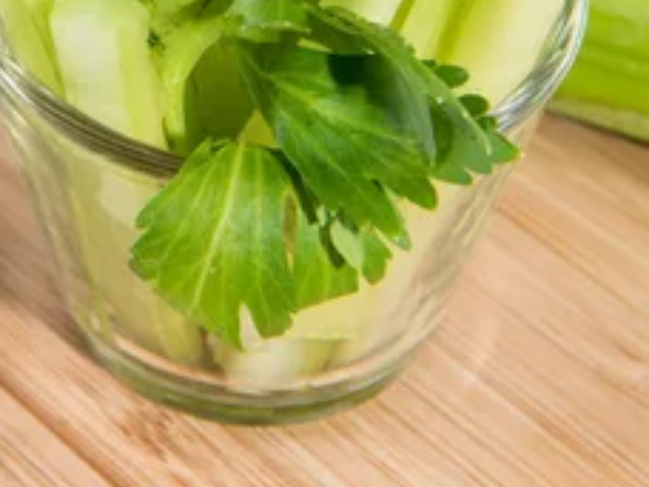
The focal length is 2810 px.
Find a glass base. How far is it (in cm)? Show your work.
Pixel: (237, 397)
Opposite edges: (89, 351), (377, 394)
Size in the image = √((377 - 89)² + (394 - 351)²) = 291 px
Actual size ≈ 4.3 cm
Depth = focal length × actual size / size in the image = 2810 × 4.3 / 291 = 41.5 cm
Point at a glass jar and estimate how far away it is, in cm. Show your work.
Pixel: (163, 337)
Opposite edges: (38, 212), (454, 286)
Size in the image = √((454 - 38)² + (286 - 212)²) = 423 px
Actual size ≈ 6.1 cm
Depth = focal length × actual size / size in the image = 2810 × 6.1 / 423 = 40.5 cm
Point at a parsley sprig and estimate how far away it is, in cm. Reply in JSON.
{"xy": [303, 64], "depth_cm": 35.8}
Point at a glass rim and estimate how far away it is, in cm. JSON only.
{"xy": [175, 163], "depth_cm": 37.2}
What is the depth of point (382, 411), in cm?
41.6
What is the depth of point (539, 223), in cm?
45.1
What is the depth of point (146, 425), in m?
0.413
